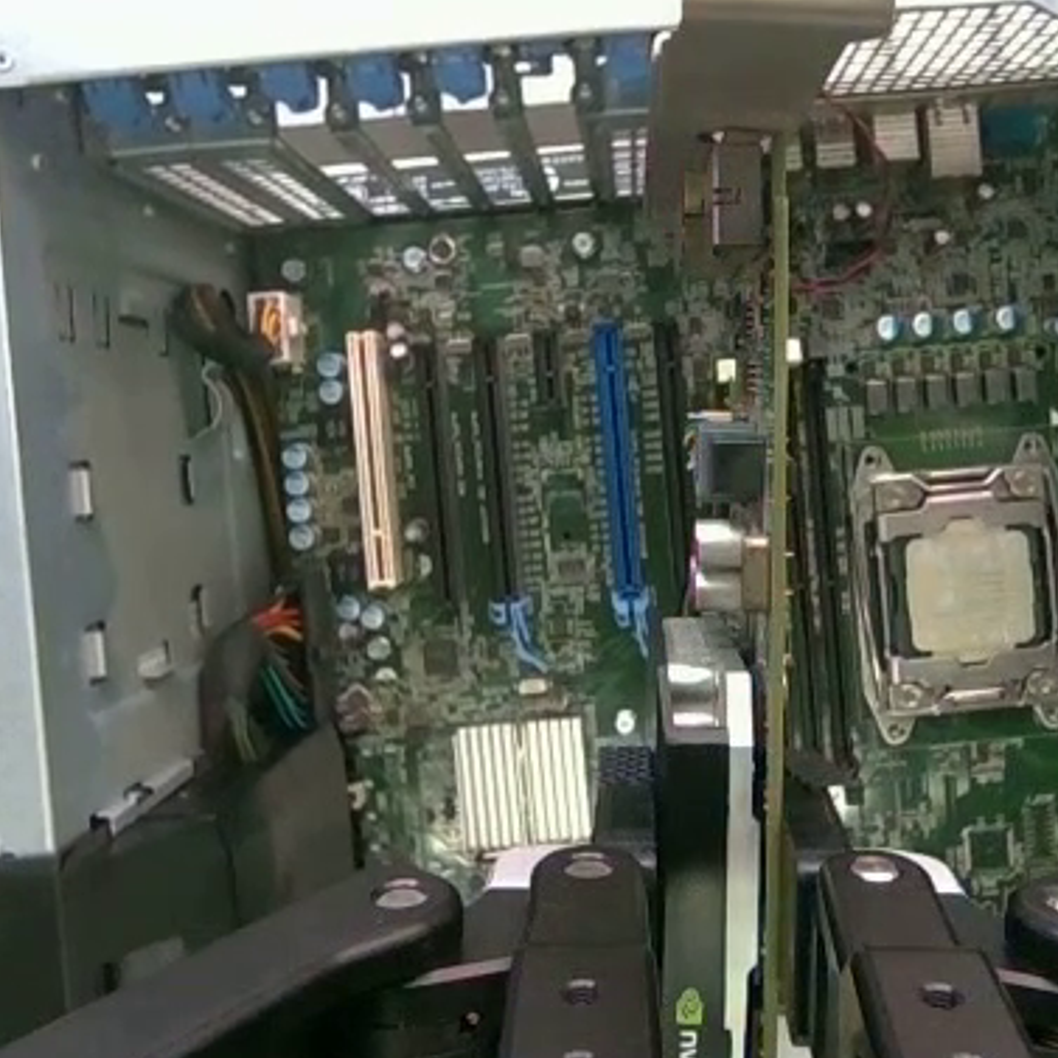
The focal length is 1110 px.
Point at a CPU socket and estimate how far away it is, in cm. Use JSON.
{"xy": [972, 621], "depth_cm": 37.8}
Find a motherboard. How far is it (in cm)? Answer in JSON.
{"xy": [523, 408], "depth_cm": 38.1}
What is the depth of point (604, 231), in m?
0.383
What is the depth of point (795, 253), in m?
0.381
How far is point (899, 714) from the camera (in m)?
0.380
